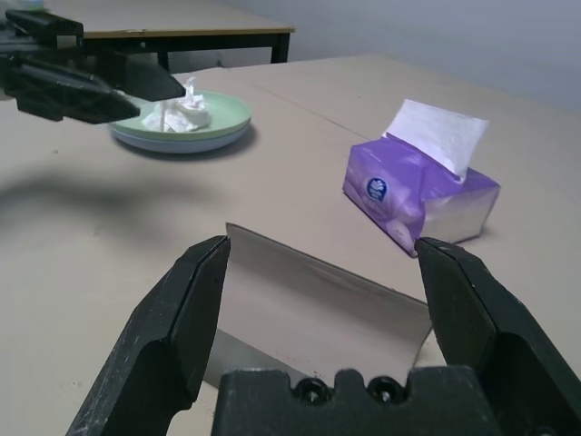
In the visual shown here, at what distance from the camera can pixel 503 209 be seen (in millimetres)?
428

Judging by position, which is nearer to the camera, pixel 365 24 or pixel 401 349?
pixel 401 349

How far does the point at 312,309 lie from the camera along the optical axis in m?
0.265

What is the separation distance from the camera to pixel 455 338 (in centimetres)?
9.5

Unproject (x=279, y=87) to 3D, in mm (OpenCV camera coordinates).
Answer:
(-16, -261, 733)

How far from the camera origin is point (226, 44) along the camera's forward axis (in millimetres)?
1291

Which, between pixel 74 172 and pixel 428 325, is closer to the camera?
pixel 428 325

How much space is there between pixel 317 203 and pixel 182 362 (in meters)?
0.314

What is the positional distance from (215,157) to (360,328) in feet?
0.932

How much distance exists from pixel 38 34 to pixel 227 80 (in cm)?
52.1

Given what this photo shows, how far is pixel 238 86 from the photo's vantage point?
2.314 ft

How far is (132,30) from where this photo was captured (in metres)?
1.046

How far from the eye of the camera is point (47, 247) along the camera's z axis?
0.284 metres

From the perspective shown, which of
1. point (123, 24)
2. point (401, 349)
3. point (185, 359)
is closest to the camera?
point (185, 359)

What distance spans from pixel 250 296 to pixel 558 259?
0.314m

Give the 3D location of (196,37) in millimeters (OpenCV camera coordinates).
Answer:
(-302, -593, 1193)

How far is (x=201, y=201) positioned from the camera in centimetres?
36.6

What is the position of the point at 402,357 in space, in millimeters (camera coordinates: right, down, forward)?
(79, 97, 243)

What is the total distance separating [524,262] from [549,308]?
0.060 m

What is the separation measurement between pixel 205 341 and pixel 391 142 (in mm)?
329

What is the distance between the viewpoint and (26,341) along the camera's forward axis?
0.714 ft

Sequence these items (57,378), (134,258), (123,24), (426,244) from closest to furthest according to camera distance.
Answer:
(426,244), (57,378), (134,258), (123,24)

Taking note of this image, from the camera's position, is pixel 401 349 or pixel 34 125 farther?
pixel 34 125
